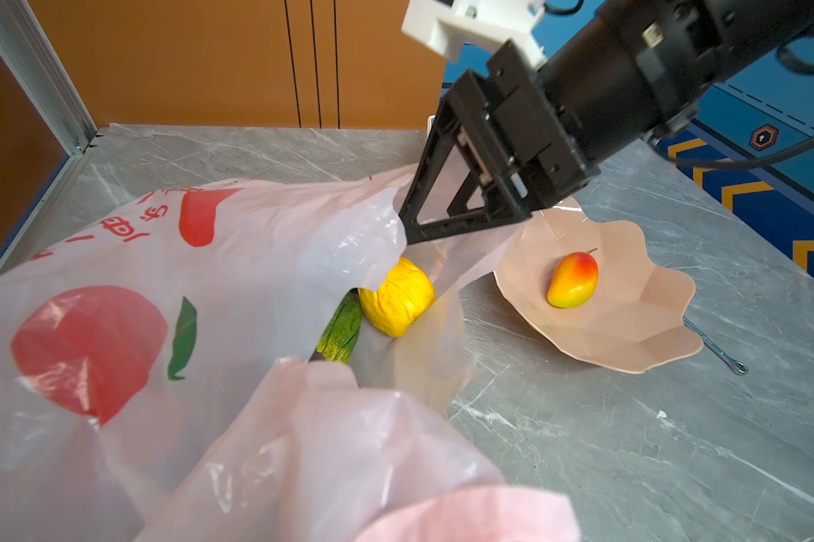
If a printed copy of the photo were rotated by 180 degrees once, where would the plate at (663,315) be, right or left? left
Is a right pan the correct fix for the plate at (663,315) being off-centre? yes
